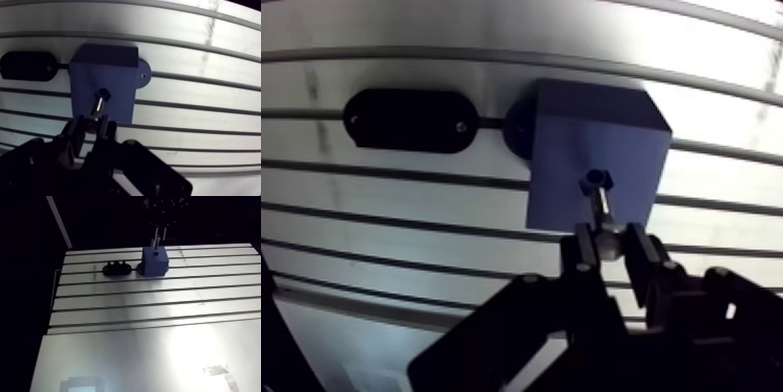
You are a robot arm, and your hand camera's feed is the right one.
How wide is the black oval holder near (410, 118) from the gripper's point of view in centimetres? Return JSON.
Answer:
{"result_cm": 4.4}
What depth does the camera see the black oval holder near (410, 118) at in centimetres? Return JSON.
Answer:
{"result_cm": 26.7}
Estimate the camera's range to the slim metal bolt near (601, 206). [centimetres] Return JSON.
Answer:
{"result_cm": 18.9}
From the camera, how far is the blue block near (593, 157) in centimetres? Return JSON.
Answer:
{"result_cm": 21.6}
